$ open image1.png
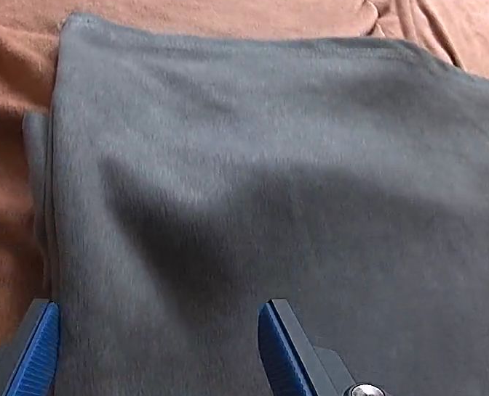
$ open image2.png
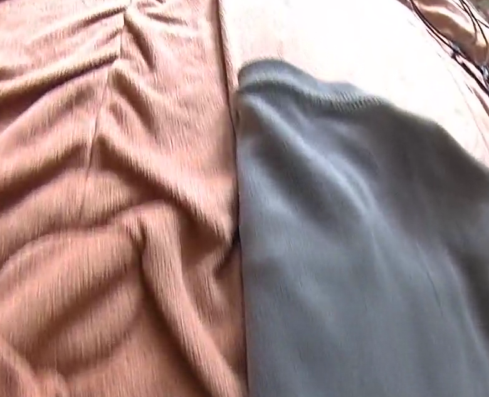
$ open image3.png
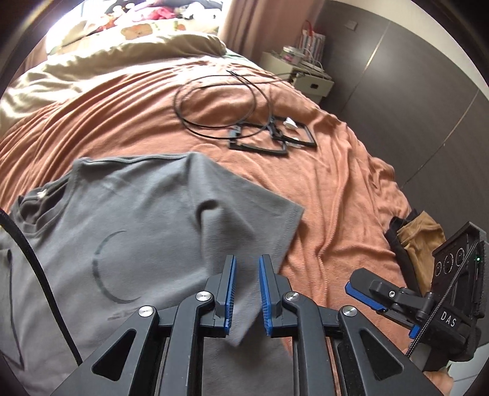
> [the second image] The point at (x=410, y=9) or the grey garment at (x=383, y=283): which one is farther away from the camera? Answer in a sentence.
It would be the point at (x=410, y=9).
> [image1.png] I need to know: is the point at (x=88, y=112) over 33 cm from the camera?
No
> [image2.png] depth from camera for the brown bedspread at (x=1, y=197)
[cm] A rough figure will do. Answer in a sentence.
The brown bedspread at (x=1, y=197) sits about 11 cm away.
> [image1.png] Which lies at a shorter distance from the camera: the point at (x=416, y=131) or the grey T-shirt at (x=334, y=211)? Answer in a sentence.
The closer one is the grey T-shirt at (x=334, y=211).
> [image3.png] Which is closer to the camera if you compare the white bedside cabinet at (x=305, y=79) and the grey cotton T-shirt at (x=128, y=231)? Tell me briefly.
The grey cotton T-shirt, it seems.
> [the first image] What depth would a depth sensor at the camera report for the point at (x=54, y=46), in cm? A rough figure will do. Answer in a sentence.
The depth is 20 cm.
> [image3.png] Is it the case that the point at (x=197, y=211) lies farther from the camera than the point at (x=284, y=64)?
No
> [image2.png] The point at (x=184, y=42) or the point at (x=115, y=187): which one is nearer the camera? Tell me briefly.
Looks like the point at (x=115, y=187).
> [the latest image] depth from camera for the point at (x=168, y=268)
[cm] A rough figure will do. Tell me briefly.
Somewhere near 18 cm.
